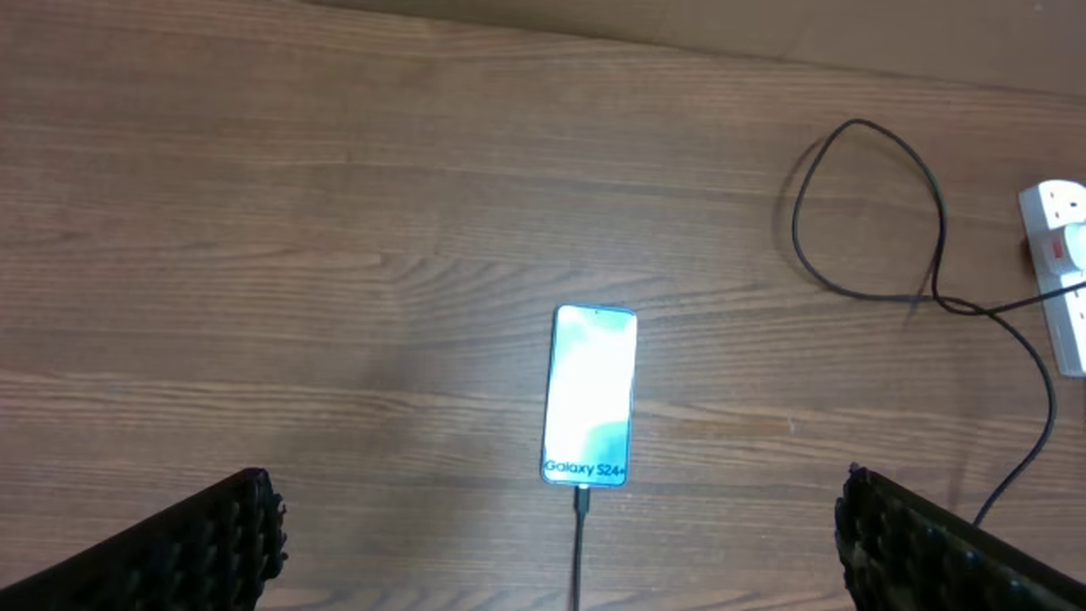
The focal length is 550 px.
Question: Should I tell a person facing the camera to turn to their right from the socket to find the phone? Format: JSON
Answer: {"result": "yes"}

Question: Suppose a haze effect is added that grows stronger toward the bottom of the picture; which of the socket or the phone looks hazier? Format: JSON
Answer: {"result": "the phone"}

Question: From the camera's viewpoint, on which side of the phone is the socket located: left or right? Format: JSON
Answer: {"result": "right"}

